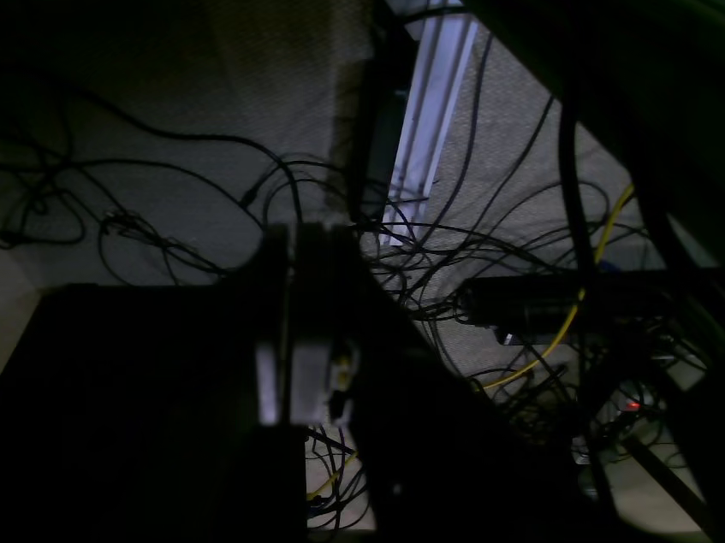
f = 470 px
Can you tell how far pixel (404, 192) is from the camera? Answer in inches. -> 27.3
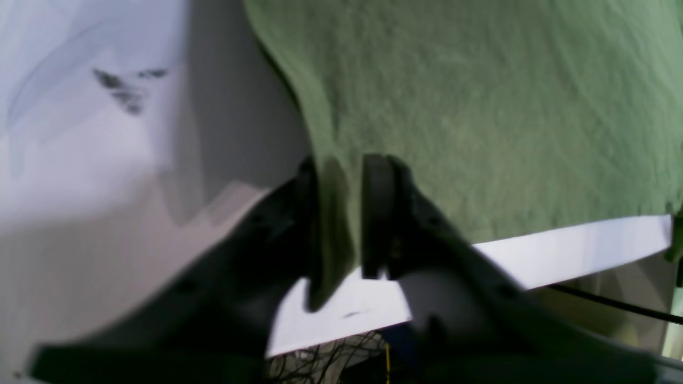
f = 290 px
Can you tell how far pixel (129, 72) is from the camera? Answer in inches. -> 3.3
